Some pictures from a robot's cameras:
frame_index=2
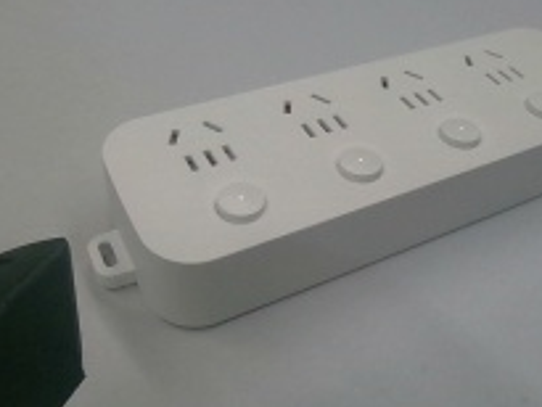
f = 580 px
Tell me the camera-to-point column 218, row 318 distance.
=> 171mm
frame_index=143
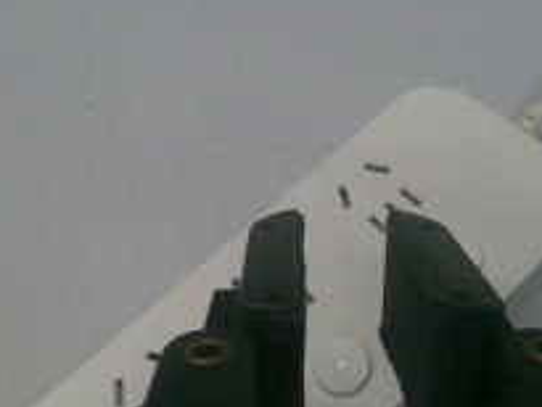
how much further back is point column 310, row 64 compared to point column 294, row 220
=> 135mm
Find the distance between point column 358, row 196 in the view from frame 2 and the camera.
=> 174mm
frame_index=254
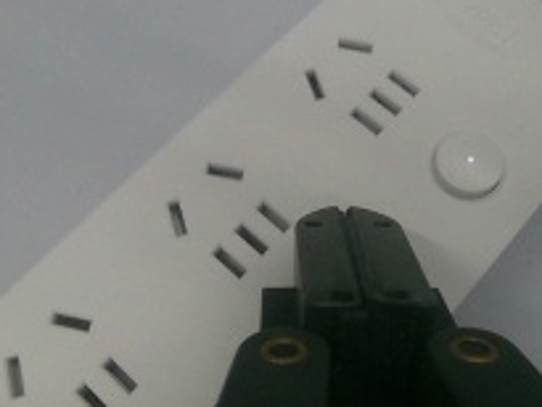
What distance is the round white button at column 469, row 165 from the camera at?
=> 117mm
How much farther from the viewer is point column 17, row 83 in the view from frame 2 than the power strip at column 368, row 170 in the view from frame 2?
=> 75mm
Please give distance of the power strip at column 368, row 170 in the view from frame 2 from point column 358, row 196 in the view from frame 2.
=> 11mm
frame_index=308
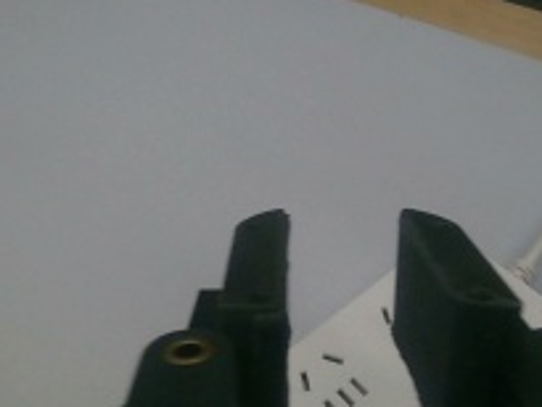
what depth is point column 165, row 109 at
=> 370mm
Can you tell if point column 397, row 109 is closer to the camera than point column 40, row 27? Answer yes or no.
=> Yes
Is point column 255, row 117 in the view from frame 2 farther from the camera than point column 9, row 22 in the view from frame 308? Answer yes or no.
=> No
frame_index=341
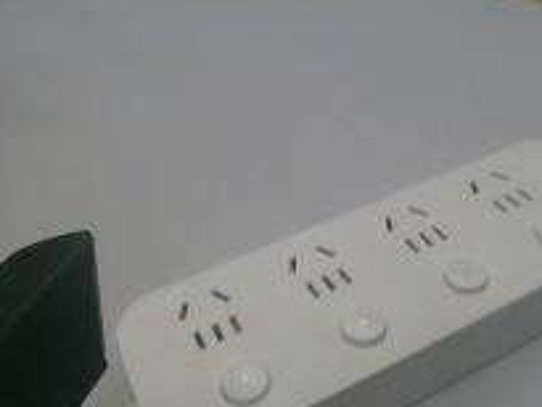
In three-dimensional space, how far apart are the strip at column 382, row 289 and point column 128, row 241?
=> 127mm
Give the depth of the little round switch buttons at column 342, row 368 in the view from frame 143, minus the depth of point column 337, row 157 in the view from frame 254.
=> 25mm
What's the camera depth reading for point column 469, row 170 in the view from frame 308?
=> 317mm
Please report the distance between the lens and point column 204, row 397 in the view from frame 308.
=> 61mm
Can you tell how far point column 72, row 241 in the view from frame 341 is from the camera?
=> 86mm
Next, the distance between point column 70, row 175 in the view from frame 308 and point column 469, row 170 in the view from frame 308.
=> 226mm
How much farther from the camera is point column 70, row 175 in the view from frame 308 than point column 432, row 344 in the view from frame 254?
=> 263mm
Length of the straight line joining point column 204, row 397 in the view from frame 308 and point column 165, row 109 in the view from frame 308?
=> 324mm
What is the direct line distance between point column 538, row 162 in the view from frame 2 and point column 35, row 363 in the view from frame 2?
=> 183mm
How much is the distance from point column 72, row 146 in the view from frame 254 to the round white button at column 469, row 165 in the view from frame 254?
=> 103mm
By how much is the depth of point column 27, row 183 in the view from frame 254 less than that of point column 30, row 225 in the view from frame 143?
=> 70mm
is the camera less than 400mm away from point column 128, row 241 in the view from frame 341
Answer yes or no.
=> Yes
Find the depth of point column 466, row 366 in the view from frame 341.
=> 196mm
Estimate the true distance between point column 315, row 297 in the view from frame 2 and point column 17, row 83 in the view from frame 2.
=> 166mm
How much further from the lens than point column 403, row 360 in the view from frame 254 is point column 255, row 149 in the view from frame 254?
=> 47mm
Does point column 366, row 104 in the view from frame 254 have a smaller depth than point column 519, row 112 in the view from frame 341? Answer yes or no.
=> Yes
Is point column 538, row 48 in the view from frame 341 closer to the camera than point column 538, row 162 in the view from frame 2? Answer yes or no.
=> No
